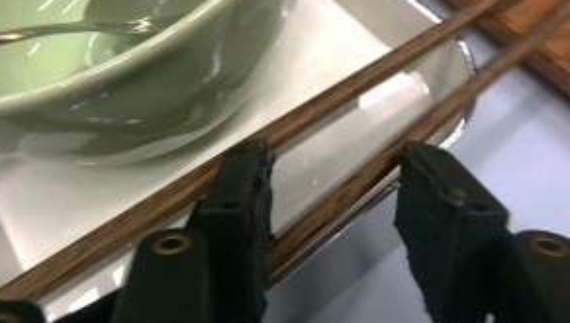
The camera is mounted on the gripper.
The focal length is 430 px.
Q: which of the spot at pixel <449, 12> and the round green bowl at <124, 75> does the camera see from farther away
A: The spot at pixel <449, 12>
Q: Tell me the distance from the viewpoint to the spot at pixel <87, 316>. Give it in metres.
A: 0.064 metres
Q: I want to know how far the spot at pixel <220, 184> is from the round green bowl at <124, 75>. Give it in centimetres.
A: 2.6 centimetres
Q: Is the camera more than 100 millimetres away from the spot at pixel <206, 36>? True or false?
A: False
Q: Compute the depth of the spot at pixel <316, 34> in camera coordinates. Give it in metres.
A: 0.148 metres
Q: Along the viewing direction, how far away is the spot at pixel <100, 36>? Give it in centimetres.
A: 14.5 centimetres
